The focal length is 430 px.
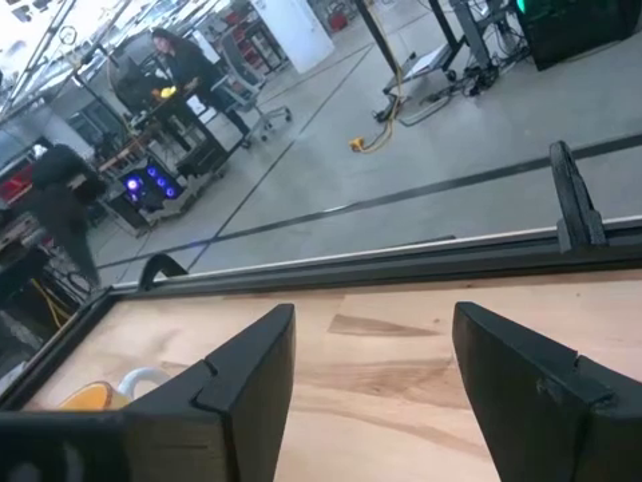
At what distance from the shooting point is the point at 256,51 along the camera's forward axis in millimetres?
4518

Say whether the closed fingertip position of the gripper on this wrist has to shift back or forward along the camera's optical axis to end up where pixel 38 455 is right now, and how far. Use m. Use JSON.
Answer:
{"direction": "back", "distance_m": 0.072}

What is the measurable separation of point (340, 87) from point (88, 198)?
4.01 meters

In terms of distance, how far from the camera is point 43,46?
3.93 metres

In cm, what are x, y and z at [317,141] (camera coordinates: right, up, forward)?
(-2.4, 81.3, 355.8)

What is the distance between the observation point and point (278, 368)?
0.280ft

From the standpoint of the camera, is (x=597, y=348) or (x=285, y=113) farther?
(x=285, y=113)

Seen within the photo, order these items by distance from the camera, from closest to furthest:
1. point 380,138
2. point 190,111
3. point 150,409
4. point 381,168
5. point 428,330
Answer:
point 150,409, point 428,330, point 381,168, point 380,138, point 190,111

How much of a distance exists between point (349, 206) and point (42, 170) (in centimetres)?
206.8

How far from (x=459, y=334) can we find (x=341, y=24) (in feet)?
17.28

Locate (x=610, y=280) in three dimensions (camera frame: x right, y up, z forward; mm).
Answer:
(160, -22, 234)

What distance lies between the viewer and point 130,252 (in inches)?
157.55

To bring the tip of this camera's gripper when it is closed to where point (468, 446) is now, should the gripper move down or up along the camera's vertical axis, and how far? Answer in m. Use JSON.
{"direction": "down", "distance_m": 0.082}

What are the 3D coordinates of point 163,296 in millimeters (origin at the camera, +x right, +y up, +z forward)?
(-225, -80, 629)

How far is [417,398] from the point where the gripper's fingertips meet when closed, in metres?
0.16

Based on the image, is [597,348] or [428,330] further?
[428,330]

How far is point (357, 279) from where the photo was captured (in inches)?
14.66

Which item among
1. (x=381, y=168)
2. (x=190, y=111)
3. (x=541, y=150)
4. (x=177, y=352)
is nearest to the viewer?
(x=177, y=352)

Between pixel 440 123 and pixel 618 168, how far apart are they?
118.0 centimetres

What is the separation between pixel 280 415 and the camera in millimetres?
87

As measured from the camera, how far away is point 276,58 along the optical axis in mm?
4661

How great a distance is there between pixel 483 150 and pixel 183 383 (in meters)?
2.12

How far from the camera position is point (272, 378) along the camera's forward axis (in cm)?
8.0

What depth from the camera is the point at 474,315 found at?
94mm

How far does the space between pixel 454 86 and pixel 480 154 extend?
883 millimetres

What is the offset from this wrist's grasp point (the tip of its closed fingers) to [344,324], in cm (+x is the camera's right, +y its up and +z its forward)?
(0.5, -4.7, 23.4)

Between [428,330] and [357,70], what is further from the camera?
[357,70]
